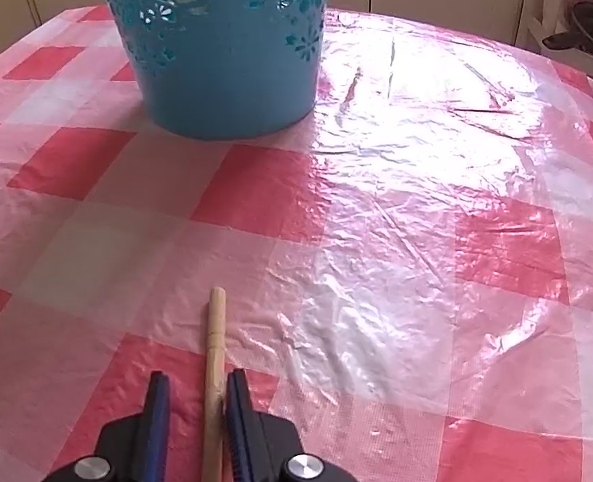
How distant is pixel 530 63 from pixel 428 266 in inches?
10.28

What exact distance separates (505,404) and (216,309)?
0.105 meters

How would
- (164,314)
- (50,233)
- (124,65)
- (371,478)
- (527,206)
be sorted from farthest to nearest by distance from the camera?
1. (124,65)
2. (527,206)
3. (50,233)
4. (164,314)
5. (371,478)

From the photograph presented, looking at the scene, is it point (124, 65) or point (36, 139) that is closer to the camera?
point (36, 139)

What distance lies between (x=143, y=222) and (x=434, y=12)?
1.012 m

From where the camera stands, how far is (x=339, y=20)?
1.097 ft

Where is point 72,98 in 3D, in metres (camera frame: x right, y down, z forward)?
(-0.143, -0.099, 0.249)

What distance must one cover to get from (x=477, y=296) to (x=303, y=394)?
7.7cm

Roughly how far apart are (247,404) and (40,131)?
8.59 inches

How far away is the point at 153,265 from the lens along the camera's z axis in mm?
159

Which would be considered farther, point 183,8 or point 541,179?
point 541,179

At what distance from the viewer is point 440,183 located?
0.199 meters

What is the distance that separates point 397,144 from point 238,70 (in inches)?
3.47

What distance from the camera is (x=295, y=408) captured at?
0.408 feet

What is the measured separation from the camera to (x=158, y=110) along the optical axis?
216mm

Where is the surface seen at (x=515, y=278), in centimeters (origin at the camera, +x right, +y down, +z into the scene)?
(9.1, 1.3, 16.1)

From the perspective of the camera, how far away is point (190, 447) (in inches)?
4.46

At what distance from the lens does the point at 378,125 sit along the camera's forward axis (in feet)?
0.750

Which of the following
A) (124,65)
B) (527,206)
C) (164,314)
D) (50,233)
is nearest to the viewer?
(164,314)

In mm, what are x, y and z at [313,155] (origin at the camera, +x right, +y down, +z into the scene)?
(9, -41, 209)

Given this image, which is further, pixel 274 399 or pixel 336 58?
pixel 336 58

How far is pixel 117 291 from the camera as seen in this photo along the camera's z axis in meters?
0.150

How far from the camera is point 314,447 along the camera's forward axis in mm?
116
